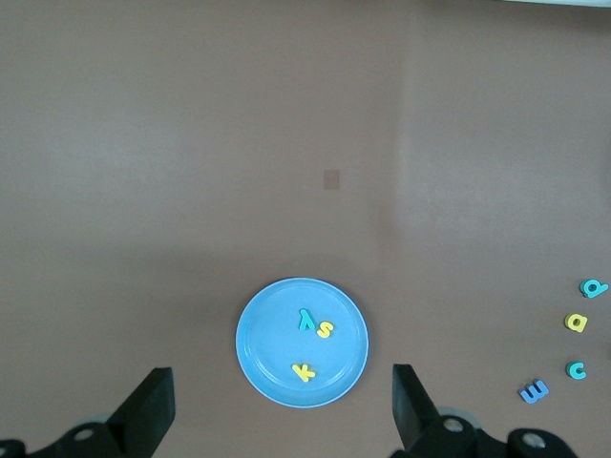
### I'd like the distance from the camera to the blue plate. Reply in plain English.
The blue plate appears at a camera distance of 56.8 cm.

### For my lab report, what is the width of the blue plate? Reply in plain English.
Edge to edge, the blue plate spans 19.9 cm.

